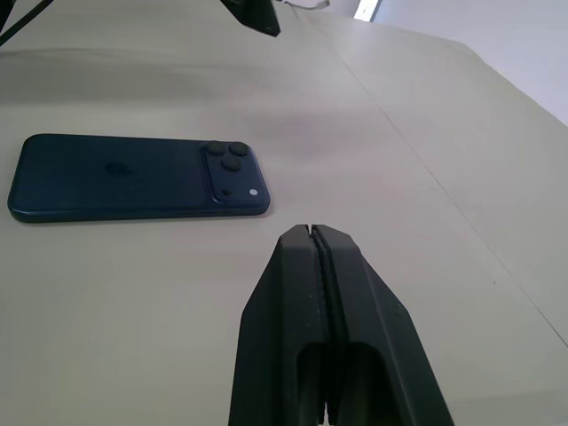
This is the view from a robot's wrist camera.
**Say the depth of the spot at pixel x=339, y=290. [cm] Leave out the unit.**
6.5

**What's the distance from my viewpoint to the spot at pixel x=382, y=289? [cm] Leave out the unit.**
7.1

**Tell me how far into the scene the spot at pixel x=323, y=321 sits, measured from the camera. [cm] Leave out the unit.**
6.2

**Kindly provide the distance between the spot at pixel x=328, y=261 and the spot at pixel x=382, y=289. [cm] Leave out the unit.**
1.2

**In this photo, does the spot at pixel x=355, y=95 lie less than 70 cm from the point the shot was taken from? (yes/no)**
yes

